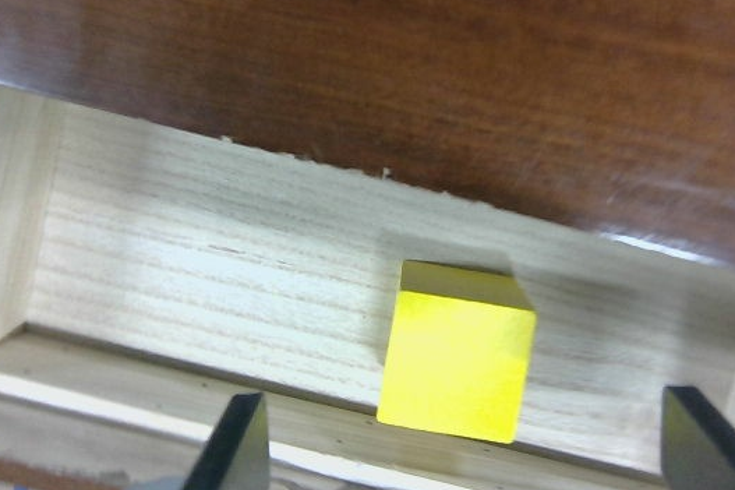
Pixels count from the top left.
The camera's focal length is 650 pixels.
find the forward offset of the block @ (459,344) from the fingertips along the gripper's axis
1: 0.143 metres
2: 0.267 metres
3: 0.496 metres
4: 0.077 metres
4: 0.077 metres
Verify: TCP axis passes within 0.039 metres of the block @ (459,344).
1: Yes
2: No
1: Yes
